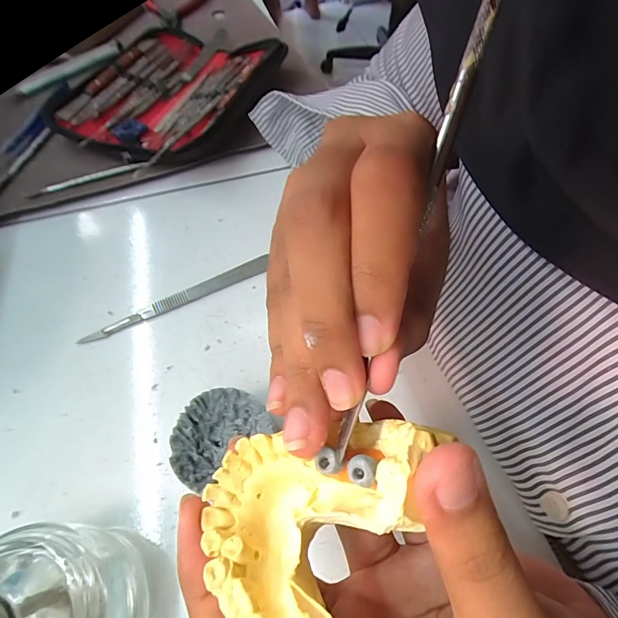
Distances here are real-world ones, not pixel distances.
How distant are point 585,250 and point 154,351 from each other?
0.739ft

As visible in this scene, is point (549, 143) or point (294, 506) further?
point (549, 143)

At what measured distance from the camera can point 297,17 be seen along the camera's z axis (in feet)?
6.820

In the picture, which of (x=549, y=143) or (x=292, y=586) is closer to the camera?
(x=292, y=586)

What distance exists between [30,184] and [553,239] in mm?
377

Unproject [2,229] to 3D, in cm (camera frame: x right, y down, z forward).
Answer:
(-23.9, -6.2, 29.9)

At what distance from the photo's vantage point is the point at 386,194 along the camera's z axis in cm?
8.3

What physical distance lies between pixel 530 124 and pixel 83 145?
0.348 meters

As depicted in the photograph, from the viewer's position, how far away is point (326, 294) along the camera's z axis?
93 millimetres

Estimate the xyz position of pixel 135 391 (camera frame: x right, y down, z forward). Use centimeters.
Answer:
(-10.3, 4.9, 22.9)

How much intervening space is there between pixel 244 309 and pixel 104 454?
115 millimetres

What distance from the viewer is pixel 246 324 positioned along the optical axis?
0.825 feet

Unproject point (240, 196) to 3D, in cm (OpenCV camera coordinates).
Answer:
(-5.7, -9.5, 32.3)

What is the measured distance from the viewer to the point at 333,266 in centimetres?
9.2

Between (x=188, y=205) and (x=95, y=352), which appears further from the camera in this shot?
(x=188, y=205)

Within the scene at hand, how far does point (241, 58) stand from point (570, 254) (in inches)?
15.90

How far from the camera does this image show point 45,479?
0.668 ft

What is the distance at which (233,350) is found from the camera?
0.243 metres

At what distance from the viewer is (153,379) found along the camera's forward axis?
0.759 ft

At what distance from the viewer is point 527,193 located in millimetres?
138

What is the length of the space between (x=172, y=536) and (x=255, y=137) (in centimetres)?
31.3

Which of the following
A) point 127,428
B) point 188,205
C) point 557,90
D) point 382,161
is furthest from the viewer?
point 188,205

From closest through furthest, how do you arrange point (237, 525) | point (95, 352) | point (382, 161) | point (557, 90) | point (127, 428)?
point (382, 161)
point (237, 525)
point (557, 90)
point (127, 428)
point (95, 352)
